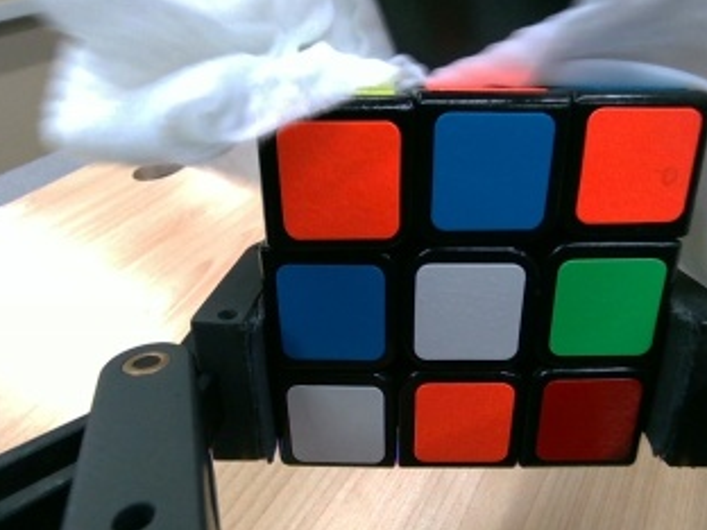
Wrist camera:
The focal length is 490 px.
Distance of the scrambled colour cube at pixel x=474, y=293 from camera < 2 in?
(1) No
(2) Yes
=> (1) No
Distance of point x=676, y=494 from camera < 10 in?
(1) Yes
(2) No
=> (1) Yes
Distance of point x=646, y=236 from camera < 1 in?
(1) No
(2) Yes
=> (1) No
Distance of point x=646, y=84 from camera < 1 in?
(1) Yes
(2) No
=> (2) No
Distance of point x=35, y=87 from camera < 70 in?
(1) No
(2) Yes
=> (2) Yes
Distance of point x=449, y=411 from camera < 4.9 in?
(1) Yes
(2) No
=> (1) Yes
